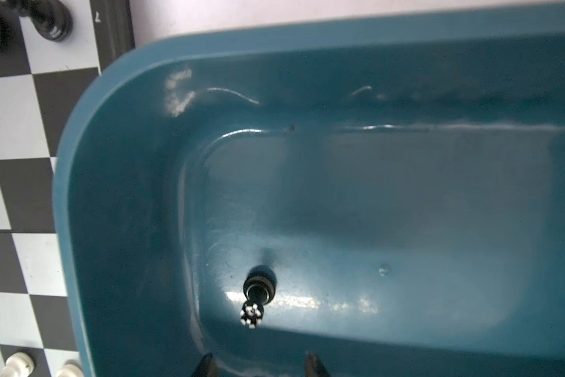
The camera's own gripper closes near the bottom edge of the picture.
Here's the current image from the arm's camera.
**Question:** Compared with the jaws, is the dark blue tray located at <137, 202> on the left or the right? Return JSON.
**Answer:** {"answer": "left"}

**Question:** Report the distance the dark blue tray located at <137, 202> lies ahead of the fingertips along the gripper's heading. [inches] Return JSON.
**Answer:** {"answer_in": 1.6}

